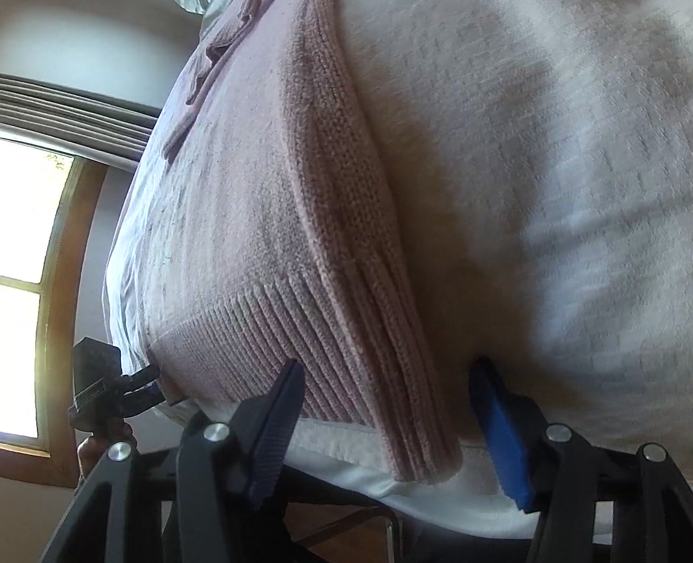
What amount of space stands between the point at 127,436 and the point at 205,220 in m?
0.364

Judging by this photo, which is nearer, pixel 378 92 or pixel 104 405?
pixel 378 92

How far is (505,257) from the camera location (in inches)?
3.06

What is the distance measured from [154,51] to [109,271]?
1687 mm

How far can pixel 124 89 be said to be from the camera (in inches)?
54.32

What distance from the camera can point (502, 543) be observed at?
12.2 cm

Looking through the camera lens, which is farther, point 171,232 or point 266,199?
point 171,232

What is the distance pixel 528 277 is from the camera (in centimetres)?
7.5

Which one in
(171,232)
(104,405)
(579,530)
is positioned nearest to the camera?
(579,530)

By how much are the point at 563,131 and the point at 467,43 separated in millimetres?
37

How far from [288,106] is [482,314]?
0.279ft

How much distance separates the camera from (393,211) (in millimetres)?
95

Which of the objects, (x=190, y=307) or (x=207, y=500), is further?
(x=190, y=307)

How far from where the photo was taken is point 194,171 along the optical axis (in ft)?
0.898

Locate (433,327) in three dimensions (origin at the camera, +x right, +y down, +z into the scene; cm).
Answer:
(2.6, 1.4, 10.1)

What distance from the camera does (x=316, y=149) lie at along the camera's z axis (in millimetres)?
94

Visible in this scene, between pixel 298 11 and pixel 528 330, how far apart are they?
14.6 cm

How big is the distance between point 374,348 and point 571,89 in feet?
0.280

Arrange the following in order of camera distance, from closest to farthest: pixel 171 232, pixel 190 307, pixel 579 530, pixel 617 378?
1. pixel 579 530
2. pixel 617 378
3. pixel 190 307
4. pixel 171 232

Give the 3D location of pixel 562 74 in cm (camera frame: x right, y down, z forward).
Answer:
(4.8, -4.9, 5.8)

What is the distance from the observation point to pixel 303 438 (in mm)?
198

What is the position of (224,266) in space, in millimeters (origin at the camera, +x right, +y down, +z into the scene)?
(-63, -8, 172)

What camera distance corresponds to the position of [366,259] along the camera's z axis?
9.4 centimetres
